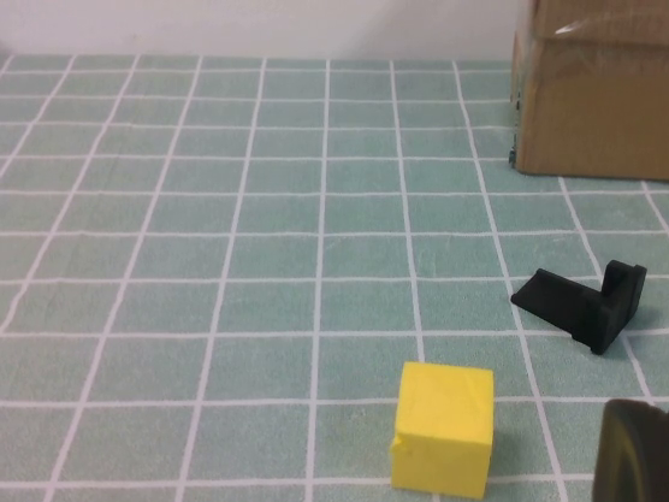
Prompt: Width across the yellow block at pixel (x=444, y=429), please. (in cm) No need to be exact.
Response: I'd put it at 3 cm.

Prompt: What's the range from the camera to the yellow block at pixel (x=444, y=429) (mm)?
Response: That's 255 mm.

